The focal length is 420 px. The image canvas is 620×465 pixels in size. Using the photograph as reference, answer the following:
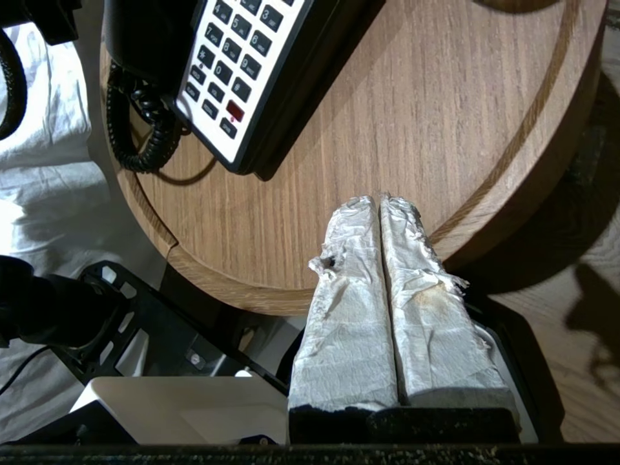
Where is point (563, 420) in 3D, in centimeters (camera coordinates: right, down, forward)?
(47.4, 35.2, 73.1)

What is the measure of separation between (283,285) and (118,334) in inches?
15.19

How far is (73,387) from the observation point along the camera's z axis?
776 millimetres

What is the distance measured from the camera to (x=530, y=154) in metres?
0.199

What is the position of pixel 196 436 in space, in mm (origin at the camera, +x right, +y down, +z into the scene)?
(-78, 141, 290)

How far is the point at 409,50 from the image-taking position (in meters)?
0.241

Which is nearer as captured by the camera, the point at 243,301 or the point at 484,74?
the point at 484,74

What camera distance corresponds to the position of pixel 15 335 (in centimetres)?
48.9

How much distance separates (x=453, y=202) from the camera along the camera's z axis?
22.7 cm

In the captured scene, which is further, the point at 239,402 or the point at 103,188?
the point at 103,188

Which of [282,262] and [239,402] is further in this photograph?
[239,402]

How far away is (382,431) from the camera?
0.062 metres

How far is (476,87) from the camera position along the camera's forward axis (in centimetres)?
22.0

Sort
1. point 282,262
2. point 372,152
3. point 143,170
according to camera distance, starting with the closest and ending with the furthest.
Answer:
point 372,152
point 282,262
point 143,170

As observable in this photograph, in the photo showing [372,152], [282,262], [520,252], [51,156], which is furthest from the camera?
[520,252]

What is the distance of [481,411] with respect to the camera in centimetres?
6.3

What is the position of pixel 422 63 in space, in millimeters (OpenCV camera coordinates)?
(65, -98, 236)

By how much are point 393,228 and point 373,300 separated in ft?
0.089

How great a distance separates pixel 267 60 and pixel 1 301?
0.407 meters

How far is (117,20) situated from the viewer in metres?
0.268

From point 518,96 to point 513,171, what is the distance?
0.132 feet

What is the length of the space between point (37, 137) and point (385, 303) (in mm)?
566

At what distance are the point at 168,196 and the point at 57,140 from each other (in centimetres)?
26.2
